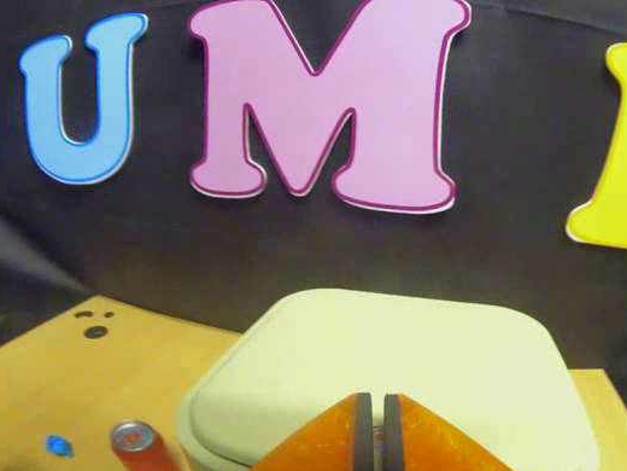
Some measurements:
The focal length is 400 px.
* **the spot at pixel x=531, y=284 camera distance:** 0.454 m
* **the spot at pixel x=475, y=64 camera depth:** 0.359 m
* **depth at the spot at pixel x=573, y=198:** 0.386 m
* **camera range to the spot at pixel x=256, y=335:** 0.247 m
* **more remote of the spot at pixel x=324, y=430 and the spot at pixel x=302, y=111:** the spot at pixel x=302, y=111
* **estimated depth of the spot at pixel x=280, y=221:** 0.521 m
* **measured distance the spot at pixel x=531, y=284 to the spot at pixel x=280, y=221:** 0.352 m
